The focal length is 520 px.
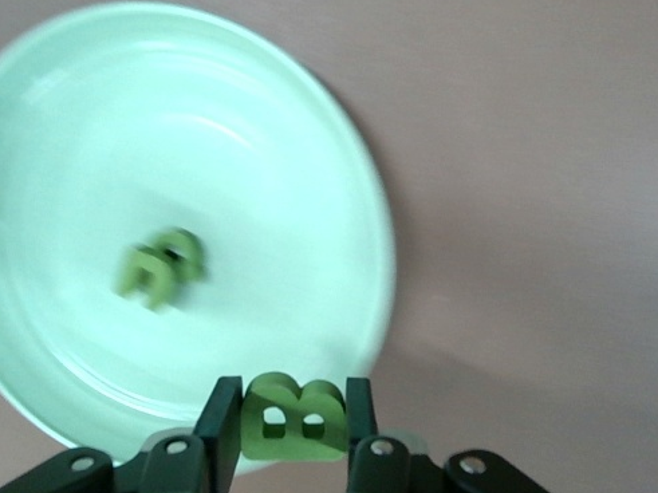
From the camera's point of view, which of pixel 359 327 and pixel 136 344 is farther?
pixel 136 344

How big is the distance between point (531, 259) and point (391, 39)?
0.11 m

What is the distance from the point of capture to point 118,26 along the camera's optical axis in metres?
0.20

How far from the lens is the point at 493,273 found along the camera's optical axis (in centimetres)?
21.9

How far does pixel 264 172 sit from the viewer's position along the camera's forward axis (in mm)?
221

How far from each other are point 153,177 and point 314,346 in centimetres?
10.3

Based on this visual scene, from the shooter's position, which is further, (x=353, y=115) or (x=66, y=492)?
(x=353, y=115)

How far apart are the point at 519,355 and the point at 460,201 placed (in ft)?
0.23

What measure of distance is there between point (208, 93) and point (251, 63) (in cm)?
2.5

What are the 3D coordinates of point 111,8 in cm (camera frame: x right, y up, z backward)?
(-8.4, 9.2, -19.5)

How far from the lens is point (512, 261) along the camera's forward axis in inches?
8.56

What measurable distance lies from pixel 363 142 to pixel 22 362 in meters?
0.19

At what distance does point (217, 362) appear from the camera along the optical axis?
242 millimetres

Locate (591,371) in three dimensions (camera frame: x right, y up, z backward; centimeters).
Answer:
(11.1, -5.3, -22.2)

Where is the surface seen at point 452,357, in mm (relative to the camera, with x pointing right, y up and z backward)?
(54, -48, -229)

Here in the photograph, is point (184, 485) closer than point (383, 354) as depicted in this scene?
Yes

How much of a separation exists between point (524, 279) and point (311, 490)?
0.14 meters

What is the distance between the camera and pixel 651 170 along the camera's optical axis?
20.3cm

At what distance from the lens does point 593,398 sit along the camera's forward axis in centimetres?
22.4

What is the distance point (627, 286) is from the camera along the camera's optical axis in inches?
8.36

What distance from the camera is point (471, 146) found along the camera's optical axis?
21.1 cm

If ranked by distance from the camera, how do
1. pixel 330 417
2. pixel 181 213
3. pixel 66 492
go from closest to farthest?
1. pixel 66 492
2. pixel 330 417
3. pixel 181 213

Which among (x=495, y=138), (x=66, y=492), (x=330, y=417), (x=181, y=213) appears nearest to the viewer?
(x=66, y=492)
